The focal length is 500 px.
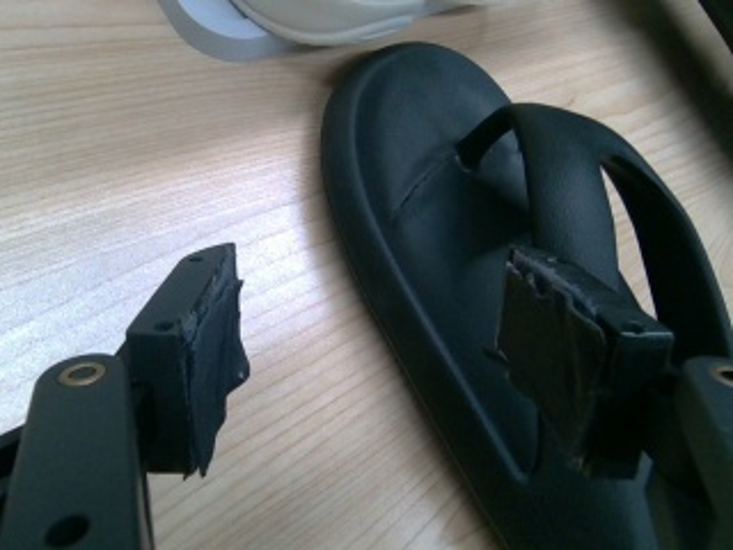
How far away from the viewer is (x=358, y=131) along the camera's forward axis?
184 mm

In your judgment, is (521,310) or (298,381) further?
(298,381)

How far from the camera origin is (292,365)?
0.162 m

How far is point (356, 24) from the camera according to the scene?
7.27 inches

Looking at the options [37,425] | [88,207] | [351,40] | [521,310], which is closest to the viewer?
[37,425]

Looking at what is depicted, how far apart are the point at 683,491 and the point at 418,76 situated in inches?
7.13

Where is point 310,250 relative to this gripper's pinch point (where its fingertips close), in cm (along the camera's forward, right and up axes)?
(6.8, -2.0, 1.1)

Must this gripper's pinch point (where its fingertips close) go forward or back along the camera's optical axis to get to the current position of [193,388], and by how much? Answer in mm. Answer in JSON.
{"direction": "back", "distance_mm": 38}

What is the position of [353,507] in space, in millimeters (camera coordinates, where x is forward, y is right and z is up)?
(156, -4, -73)

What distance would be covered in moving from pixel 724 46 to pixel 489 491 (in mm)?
427

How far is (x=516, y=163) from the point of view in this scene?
8.45 inches

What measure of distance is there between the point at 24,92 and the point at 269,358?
0.384ft

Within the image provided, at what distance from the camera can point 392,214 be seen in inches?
7.16

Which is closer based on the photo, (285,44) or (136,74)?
(136,74)

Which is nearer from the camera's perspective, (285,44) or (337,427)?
(337,427)

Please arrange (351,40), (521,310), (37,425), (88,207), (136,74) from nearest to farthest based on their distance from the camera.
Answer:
(37,425) < (521,310) < (88,207) < (136,74) < (351,40)

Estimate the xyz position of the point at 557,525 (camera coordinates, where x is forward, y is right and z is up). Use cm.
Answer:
(15.2, 5.6, -7.4)

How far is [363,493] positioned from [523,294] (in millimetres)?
95

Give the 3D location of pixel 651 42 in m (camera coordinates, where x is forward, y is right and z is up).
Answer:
(0.361, 0.196, 0.161)

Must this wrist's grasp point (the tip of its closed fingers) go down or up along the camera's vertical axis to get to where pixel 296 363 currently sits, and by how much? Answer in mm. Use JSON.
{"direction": "down", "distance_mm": 27}

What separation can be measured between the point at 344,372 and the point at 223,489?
0.054 meters

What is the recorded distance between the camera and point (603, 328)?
0.078 meters

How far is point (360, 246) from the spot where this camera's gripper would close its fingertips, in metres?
0.061

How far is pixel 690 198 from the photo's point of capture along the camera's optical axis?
1.026 feet

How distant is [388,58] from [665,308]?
0.482 ft

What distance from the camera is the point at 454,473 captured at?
0.177 meters

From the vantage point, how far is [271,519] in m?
0.144
